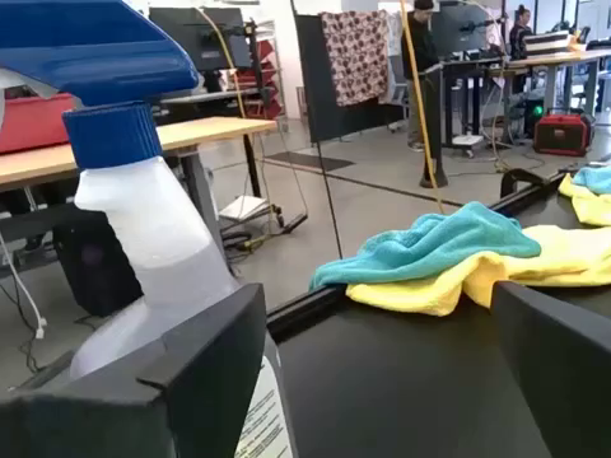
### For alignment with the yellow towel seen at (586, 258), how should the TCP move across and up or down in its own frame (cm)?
25.4 cm right and 12.1 cm down

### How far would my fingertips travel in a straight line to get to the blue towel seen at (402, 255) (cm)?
35.1 cm

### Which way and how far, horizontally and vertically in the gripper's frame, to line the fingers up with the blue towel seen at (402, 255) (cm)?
5.8 cm right and 12.3 cm down

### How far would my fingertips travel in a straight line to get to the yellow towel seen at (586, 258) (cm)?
41.8 cm

